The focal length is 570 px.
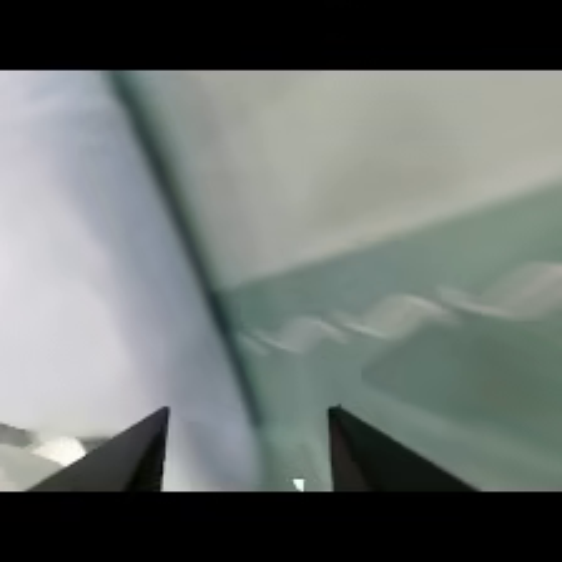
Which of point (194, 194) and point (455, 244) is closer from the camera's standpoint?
point (455, 244)

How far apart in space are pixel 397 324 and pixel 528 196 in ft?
0.165

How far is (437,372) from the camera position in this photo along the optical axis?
0.157 meters

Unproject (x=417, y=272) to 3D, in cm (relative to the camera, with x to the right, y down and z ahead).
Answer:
(4.5, -1.0, 14.9)

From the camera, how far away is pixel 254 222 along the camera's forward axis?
18.1cm

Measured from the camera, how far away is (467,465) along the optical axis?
161mm

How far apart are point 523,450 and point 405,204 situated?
70 mm

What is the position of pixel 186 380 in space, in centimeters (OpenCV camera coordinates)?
(-2.4, 2.8, 23.8)

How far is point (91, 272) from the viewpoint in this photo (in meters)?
0.240

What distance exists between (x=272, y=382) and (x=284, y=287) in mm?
41

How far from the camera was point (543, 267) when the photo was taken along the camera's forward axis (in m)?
0.126

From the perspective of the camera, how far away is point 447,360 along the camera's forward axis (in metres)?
0.153

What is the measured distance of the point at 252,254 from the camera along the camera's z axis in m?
0.189

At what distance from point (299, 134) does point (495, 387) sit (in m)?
0.084

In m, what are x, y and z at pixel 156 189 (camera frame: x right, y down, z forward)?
(-0.032, -0.045, 0.209)

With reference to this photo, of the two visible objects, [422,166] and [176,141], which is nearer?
[422,166]

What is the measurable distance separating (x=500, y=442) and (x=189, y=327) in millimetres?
122

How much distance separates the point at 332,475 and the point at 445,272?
80 millimetres

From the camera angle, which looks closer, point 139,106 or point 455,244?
point 455,244

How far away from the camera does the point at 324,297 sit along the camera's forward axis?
0.576ft

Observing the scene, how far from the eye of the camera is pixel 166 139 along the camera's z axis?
0.638 feet
